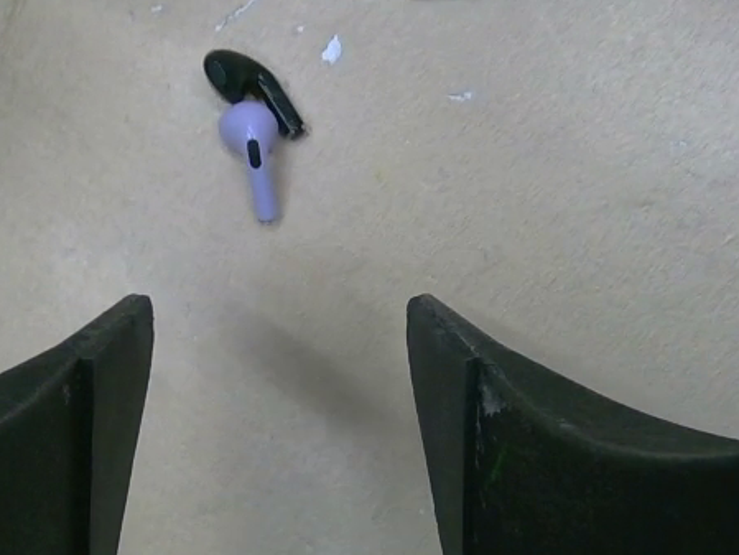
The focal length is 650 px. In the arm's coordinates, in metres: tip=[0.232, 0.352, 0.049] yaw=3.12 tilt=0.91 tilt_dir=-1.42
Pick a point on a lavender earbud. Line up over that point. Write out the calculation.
Lavender earbud: at (249, 124)
Spot straight below the gripper: (307, 296)
Offset right in the picture ≈ -0.013 m
Offset up in the picture ≈ 0.047 m
Picture right, in the arm's axes = (cos(yaw), sin(yaw)) = (cos(3.12), sin(3.12)) = (-1.000, 0.022)
Picture up, in the arm's axes = (-sin(yaw), cos(yaw)) = (-0.022, -1.000)
Move = offset right * picture right + offset up * picture up = -0.013 * (-1.000, 0.022) + 0.047 * (-0.022, -1.000) = (0.012, -0.047) m
New position = tip + move = (0.232, 0.352) + (0.012, -0.047) = (0.244, 0.305) m
Distance to move = sqrt(0.012^2 + (-0.047)^2) = 0.049 m
Already lined up (within 0.02 m)? 0.049 >= 0.02, so no
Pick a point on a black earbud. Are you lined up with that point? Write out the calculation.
Black earbud: at (237, 76)
Spot straight below the gripper: (307, 296)
Offset right in the picture ≈ -0.016 m
Offset up in the picture ≈ 0.060 m
Picture right, in the arm's axes = (cos(yaw), sin(yaw)) = (cos(3.12), sin(3.12)) = (-1.000, 0.022)
Picture up, in the arm's axes = (-sin(yaw), cos(yaw)) = (-0.022, -1.000)
Move = offset right * picture right + offset up * picture up = -0.016 * (-1.000, 0.022) + 0.060 * (-0.022, -1.000) = (0.015, -0.060) m
New position = tip + move = (0.232, 0.352) + (0.015, -0.060) = (0.247, 0.292) m
Distance to move = sqrt(0.015^2 + (-0.060)^2) = 0.062 m
Lined up (within 0.02 m)? 0.062 >= 0.02, so no
